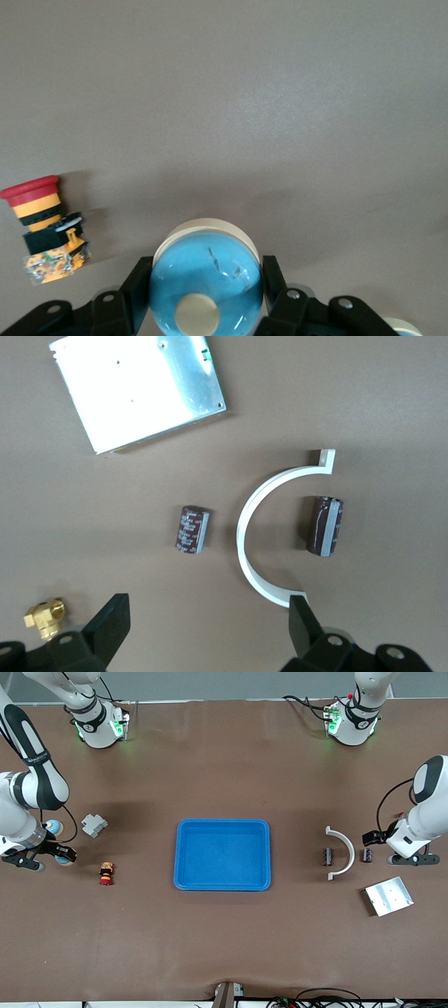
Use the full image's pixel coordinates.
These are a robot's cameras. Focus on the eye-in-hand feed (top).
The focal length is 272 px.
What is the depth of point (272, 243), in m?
0.22
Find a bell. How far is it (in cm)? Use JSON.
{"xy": [207, 280], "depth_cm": 12.2}
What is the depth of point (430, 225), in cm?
21.2
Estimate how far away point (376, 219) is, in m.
0.21
